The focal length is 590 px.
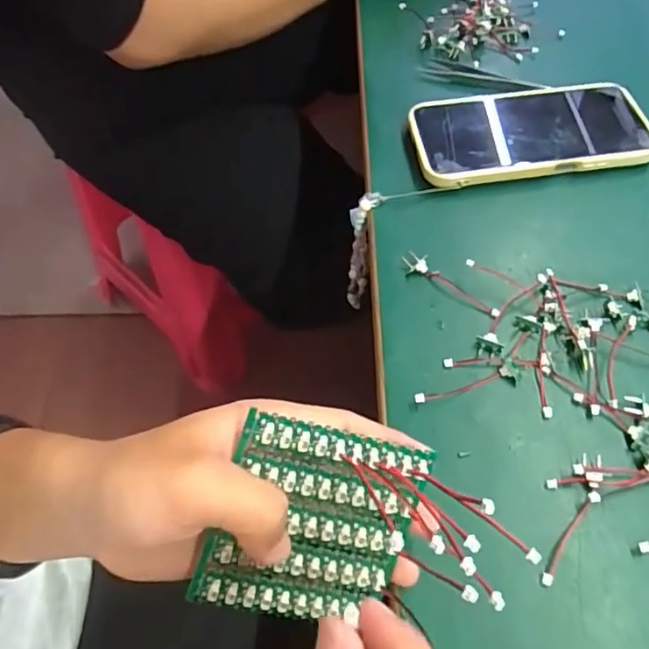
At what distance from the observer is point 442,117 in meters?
0.411

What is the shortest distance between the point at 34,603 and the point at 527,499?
0.322 metres

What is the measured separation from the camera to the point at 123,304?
1201 mm

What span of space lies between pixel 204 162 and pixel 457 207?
34.0 centimetres

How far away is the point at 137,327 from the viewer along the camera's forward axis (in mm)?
1226

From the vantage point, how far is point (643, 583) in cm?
27.0

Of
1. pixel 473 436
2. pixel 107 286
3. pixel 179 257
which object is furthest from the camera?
pixel 107 286

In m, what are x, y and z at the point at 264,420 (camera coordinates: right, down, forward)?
(-0.023, 0.038, 0.237)

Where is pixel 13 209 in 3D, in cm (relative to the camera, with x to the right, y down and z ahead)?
(-75.2, -28.1, 146.0)

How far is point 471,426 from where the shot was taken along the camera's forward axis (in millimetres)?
309

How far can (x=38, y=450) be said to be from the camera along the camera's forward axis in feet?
0.877

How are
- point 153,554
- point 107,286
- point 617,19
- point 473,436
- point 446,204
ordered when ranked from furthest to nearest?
point 107,286, point 617,19, point 446,204, point 473,436, point 153,554

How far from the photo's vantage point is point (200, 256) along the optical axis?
661 mm

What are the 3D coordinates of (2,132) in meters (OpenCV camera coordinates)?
(-0.841, -0.504, 1.563)

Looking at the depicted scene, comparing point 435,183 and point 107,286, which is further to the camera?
point 107,286

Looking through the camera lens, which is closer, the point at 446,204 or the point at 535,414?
the point at 535,414

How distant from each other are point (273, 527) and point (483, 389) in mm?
149

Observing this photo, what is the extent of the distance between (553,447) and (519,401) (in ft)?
0.095

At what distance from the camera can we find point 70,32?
0.461 m

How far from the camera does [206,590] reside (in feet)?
0.829

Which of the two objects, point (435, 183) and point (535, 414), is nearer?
point (535, 414)

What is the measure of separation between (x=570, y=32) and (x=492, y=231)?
459 millimetres

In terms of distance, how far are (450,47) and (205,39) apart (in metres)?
0.209
